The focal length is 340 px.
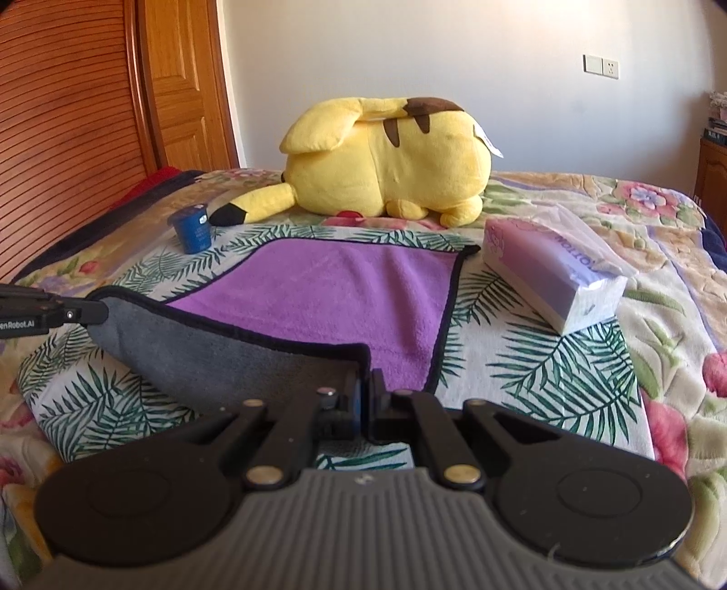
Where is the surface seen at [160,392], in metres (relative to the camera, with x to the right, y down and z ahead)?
(-0.178, 0.082, 0.246)

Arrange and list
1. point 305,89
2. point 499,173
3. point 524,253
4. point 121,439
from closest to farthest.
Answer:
point 121,439
point 524,253
point 499,173
point 305,89

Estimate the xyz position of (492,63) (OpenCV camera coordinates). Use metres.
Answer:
(0.544, -1.008, 1.106)

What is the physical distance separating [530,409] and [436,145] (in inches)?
16.82

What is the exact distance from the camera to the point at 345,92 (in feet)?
4.621

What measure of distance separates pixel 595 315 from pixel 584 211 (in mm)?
407

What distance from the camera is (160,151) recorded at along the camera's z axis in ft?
2.583

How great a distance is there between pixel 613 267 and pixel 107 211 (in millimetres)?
982

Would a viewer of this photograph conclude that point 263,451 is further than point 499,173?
No

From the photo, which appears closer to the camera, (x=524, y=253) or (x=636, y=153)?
(x=524, y=253)

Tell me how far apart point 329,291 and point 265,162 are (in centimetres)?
172.4

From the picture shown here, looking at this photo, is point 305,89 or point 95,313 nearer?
point 95,313

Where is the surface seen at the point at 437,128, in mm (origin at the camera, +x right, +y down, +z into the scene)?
(117, -277, 490)

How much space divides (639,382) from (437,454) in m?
0.290

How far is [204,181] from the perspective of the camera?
2.718 ft

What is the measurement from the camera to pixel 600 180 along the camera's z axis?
25.07 inches

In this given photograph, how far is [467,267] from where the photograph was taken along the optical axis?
1.250 ft

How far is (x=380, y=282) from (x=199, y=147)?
5.344ft

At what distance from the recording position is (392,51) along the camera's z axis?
3.998 ft

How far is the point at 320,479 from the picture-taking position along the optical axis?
5.5 cm

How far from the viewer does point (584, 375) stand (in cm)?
22.9

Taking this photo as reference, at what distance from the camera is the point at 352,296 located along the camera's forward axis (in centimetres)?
33.9

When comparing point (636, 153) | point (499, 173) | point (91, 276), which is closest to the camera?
point (91, 276)
